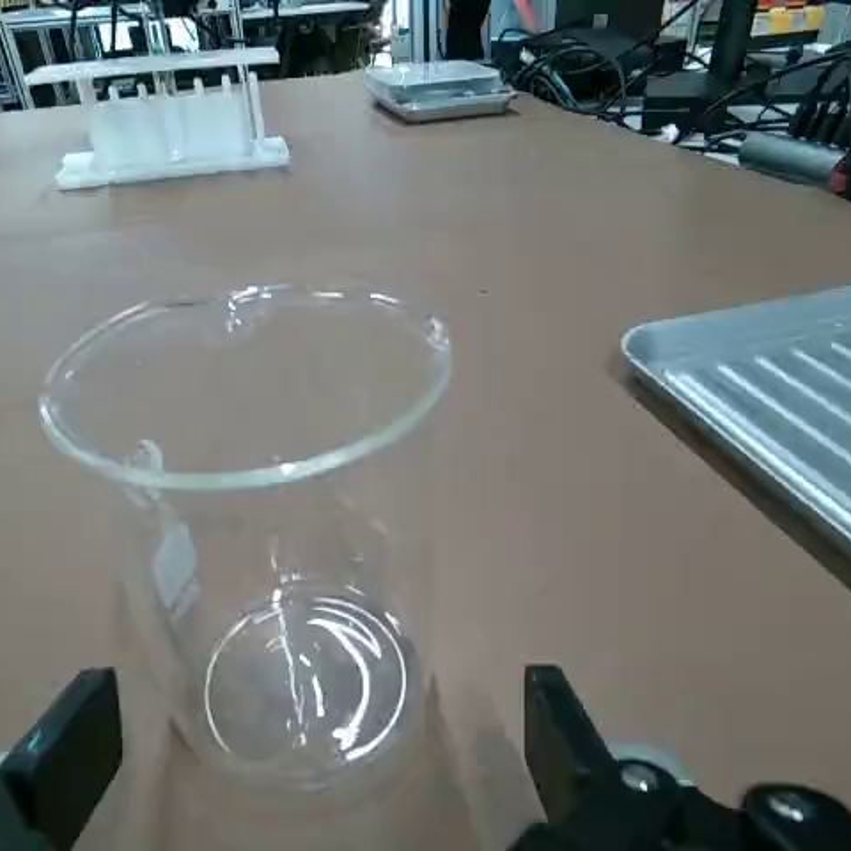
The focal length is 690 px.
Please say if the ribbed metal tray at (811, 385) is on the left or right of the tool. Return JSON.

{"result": "right"}

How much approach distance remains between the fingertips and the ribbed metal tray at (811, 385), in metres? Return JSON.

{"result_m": 0.14}

